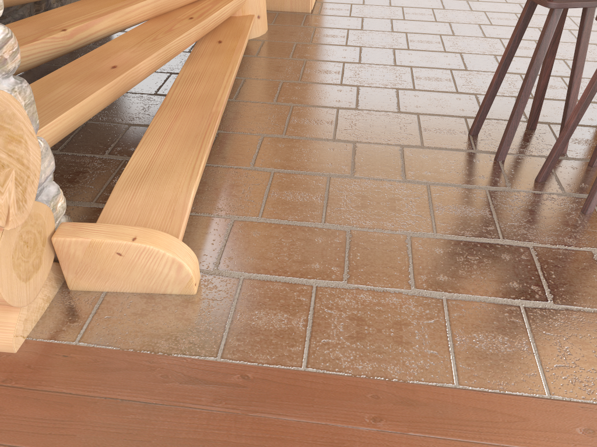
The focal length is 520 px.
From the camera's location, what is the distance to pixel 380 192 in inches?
104

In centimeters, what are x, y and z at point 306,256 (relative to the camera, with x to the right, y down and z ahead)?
(3, 14, 224)

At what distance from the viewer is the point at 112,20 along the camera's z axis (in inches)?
121

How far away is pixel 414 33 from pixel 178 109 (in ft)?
8.74

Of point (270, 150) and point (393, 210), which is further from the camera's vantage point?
point (270, 150)

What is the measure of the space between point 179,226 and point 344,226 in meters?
0.77

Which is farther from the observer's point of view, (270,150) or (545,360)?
(270,150)

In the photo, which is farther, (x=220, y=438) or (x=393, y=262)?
(x=393, y=262)

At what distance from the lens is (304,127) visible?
3.17 m

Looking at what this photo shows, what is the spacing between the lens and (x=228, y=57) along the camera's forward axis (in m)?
3.53

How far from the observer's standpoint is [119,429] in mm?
1589

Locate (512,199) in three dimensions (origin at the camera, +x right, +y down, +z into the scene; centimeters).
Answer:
(108, -12, 261)

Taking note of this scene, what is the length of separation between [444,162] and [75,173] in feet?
6.54

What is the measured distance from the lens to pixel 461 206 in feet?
8.39

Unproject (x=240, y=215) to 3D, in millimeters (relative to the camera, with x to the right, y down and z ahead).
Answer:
(-275, -37, 2455)

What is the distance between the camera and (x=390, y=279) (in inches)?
84.2

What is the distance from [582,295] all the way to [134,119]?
2.61 m

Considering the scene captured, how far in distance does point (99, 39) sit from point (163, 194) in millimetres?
1437

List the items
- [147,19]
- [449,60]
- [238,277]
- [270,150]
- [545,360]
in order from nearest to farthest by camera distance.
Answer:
[545,360] → [238,277] → [270,150] → [147,19] → [449,60]

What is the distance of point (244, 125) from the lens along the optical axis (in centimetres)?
317

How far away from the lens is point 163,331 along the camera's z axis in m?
1.89

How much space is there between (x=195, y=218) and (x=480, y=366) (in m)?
1.39

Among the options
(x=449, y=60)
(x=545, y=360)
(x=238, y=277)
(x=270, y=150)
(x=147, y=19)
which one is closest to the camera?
(x=545, y=360)
